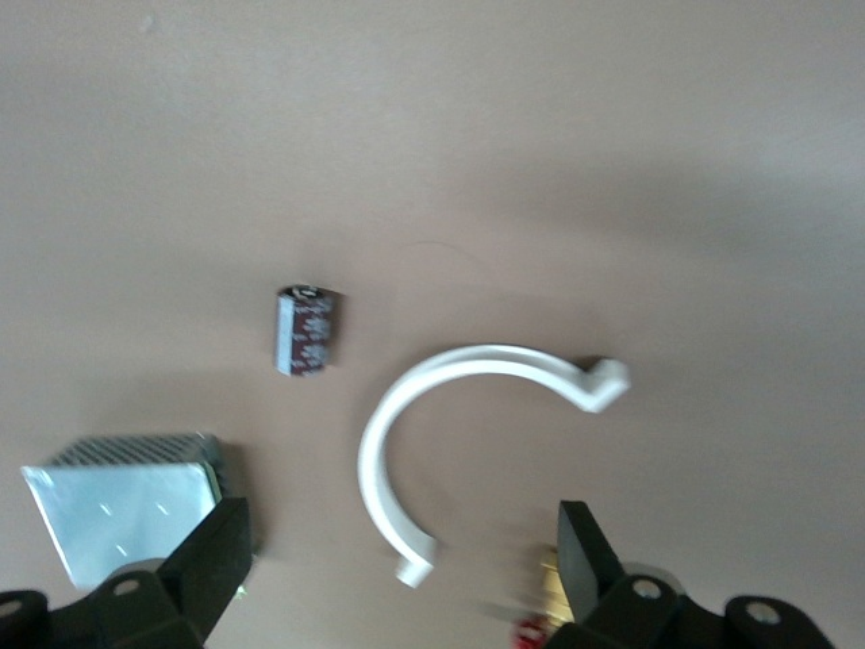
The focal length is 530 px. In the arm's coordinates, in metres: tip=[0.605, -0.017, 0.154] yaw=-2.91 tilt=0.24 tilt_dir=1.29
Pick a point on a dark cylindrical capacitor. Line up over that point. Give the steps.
Dark cylindrical capacitor: pixel (307, 330)
Going straight down, the gripper lands at: (447, 371)
Gap right in the image ≈ -0.081 m
Gap up in the image ≈ 0.020 m
Image right, in the arm's axes = (cos(yaw), sin(yaw)) = (cos(-2.91), sin(-2.91)) = (-0.973, -0.230)
Image up, in the arm's axes = (-sin(yaw), cos(yaw)) = (0.230, -0.973)
Move = gap right × image right + gap up × image up = -0.081 × (-0.973, -0.230) + 0.020 × (0.230, -0.973) = (0.083, -0.001) m
New position = tip + move = (0.605, -0.017) + (0.083, -0.001) = (0.688, -0.018) m
Distance to move = √(0.083² + (-0.001)²) = 0.083 m
Already lined up (within 0.02 m)? 0.083 ≥ 0.02, so no
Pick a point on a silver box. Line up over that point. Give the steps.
Silver box: pixel (122, 502)
Going straight down, the gripper lands at: (447, 371)
Gap right in the image ≈ -0.211 m
Gap up in the image ≈ -0.094 m
Image right, in the arm's axes = (cos(yaw), sin(yaw)) = (cos(-2.91), sin(-2.91)) = (-0.973, -0.230)
Image up, in the arm's axes = (-sin(yaw), cos(yaw)) = (0.230, -0.973)
Move = gap right × image right + gap up × image up = -0.211 × (-0.973, -0.230) + (-0.094) × (0.230, -0.973) = (0.184, 0.140) m
New position = tip + move = (0.605, -0.017) + (0.184, 0.140) = (0.789, 0.123) m
Distance to move = √(0.184² + 0.140²) = 0.231 m
Already lined up (within 0.02 m)? 0.231 ≥ 0.02, so no
